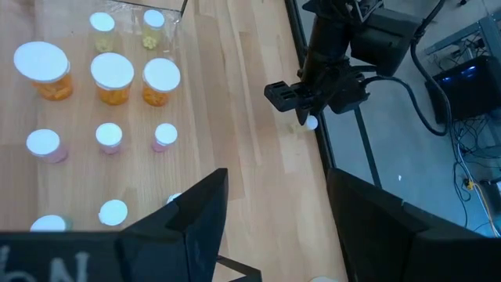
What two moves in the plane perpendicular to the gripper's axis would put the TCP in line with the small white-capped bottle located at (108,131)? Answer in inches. Aligning the claw with the small white-capped bottle located at (108,131) in gripper coordinates takes 6.6 in to the left and 1.4 in down.
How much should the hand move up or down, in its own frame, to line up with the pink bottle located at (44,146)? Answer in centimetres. For the arm to point straight at the pink bottle located at (44,146), its up/down shift in the end effector's frame is 3.8 cm down.
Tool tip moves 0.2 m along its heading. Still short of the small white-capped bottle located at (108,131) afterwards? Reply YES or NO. NO
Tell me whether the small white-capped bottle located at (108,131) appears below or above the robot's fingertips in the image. The small white-capped bottle located at (108,131) appears above the robot's fingertips in the image.
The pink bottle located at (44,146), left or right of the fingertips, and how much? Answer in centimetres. For the pink bottle located at (44,146): 21.7 cm to the left.
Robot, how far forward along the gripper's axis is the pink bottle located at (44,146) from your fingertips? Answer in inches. About 5.4 in along the axis.
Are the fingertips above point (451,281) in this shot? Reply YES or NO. YES.
